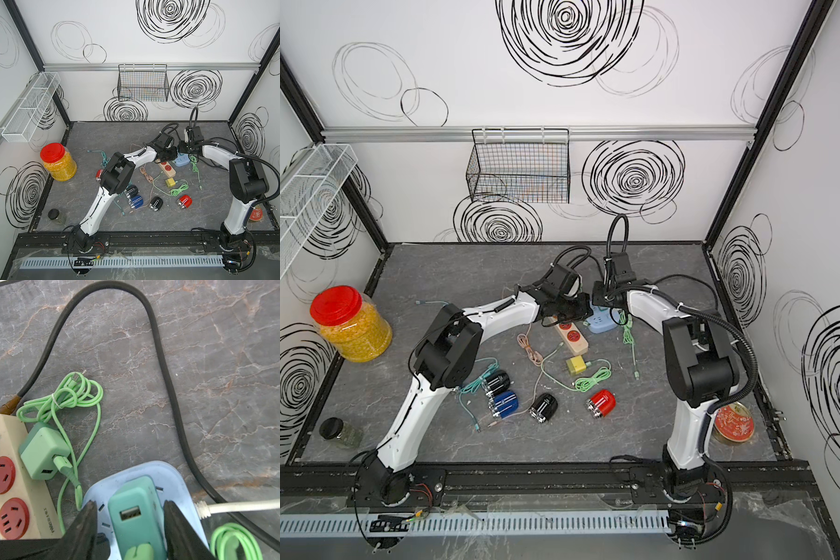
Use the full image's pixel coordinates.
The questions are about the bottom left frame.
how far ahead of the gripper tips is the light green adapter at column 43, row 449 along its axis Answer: 66 millimeters
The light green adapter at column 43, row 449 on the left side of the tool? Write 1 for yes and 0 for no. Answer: 1
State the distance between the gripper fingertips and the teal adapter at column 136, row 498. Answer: 9 millimeters
